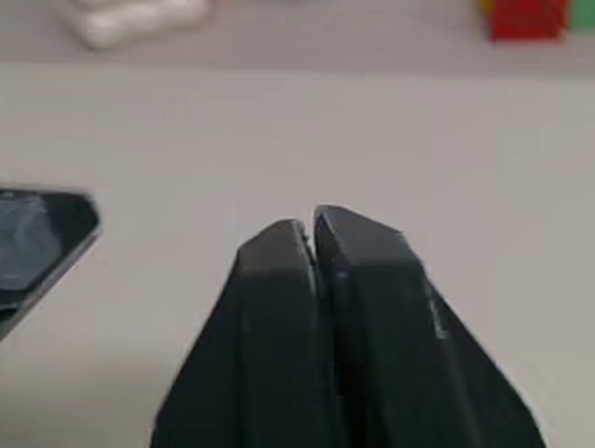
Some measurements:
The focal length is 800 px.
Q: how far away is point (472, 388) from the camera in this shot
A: Point (472, 388) lies at roughly 68mm from the camera.
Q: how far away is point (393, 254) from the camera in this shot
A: Point (393, 254) lies at roughly 79mm from the camera.
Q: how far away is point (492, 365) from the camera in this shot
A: Point (492, 365) lies at roughly 72mm from the camera.
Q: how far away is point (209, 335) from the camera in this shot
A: Point (209, 335) lies at roughly 76mm from the camera.
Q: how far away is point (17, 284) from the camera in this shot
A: Point (17, 284) lies at roughly 95mm from the camera.
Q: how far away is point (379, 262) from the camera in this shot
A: Point (379, 262) lies at roughly 77mm from the camera.
